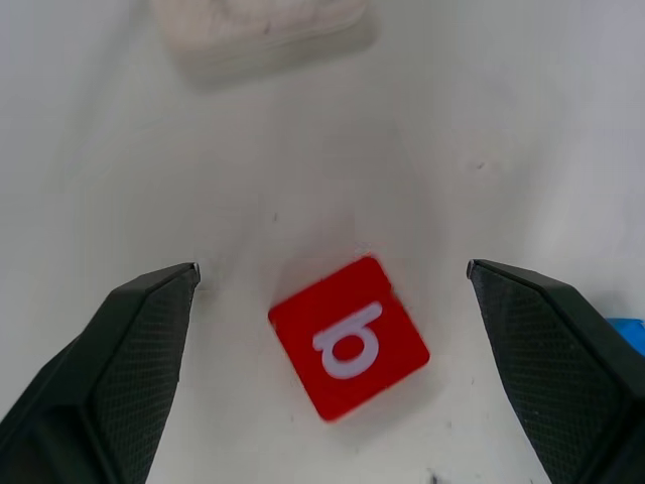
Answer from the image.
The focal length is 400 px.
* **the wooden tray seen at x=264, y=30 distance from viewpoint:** 4.2 in
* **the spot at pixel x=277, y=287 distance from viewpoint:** 4.2 in
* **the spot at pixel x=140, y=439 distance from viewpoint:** 2.7 in
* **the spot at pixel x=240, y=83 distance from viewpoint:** 4.6 in
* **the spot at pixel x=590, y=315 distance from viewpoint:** 2.7 in
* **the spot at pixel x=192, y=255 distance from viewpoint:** 4.3 in
